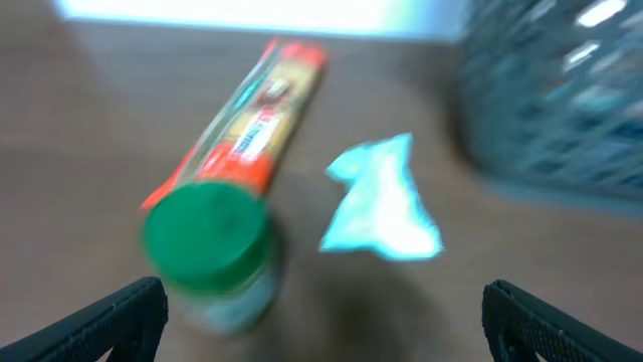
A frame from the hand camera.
From the point at (198,127), how far is the point at (605,129)? In centimetres, please. Just the number.
Answer: 37.5
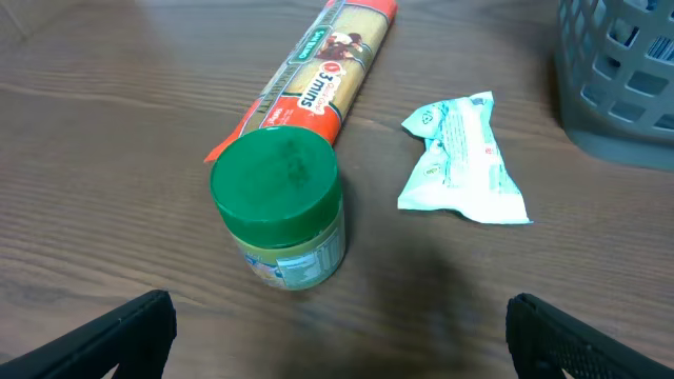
From the point at (127,290), how far is the point at (354,307)? In centimetres, please. Just the number.
Answer: 15.0
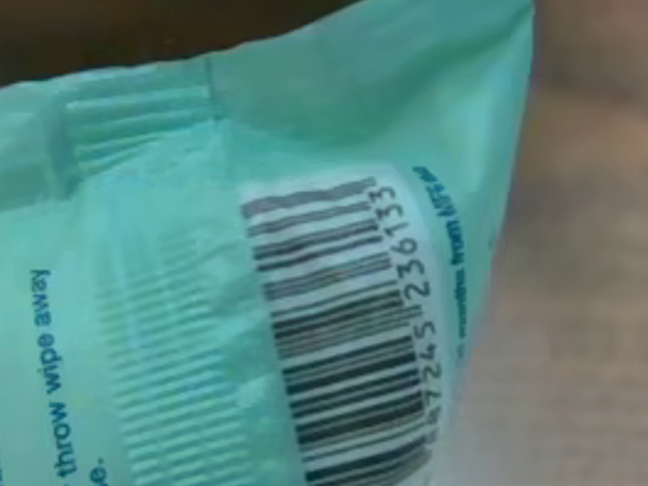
From the point at (578,69), how far is the point at (18,266)? In centimetres, please. Just the number.
Answer: 7.3
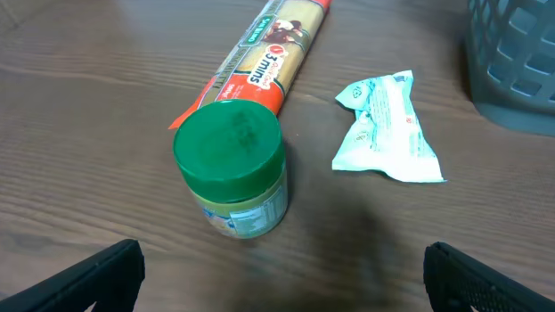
From the point at (299,13), how far is the point at (379,168)? In centimetres, please. Just the number.
Answer: 24.5
